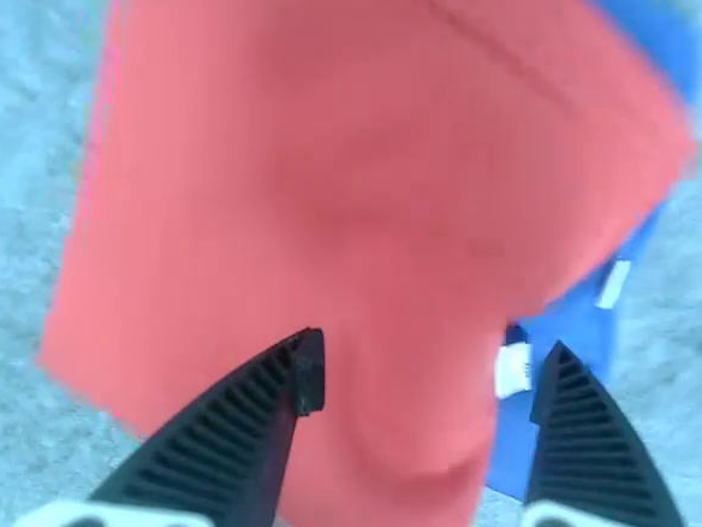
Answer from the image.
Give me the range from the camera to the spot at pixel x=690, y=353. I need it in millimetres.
195 millimetres

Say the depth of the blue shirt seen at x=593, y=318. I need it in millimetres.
183 millimetres

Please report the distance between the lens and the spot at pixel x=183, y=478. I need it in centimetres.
8.5 centimetres

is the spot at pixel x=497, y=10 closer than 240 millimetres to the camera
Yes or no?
yes

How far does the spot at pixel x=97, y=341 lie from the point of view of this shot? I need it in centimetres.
19.8 centimetres

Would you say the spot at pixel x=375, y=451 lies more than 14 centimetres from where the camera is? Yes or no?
yes

